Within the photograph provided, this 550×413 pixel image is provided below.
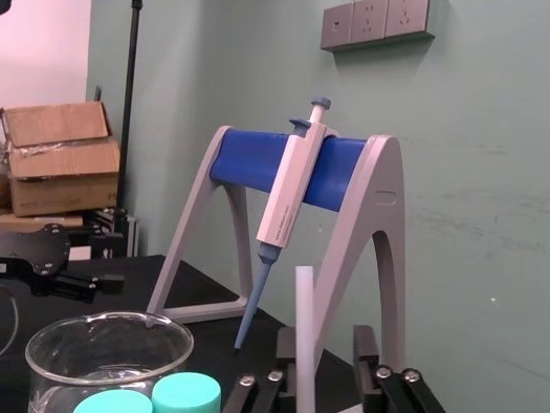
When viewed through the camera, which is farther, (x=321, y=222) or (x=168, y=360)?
(x=321, y=222)

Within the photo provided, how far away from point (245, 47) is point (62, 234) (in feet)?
2.973

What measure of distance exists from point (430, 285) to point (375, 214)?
454mm

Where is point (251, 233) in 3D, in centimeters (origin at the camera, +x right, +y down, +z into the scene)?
(-6.1, 7.2, 114.0)

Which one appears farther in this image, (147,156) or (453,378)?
(147,156)

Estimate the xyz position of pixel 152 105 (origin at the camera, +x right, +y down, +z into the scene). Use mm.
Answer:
(-502, -417, 1718)

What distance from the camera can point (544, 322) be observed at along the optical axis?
1.896 feet

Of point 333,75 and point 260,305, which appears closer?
point 333,75

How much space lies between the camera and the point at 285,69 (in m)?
1.050

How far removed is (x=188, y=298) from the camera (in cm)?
67.1

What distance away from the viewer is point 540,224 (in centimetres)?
58.4

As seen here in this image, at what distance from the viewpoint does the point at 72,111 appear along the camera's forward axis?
69.61 inches

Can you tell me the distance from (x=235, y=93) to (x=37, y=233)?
0.890m

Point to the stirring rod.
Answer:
(304, 347)

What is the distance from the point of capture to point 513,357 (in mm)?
610

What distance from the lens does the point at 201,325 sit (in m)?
0.572

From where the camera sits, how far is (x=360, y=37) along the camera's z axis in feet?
2.636

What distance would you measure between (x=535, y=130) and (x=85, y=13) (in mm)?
2577
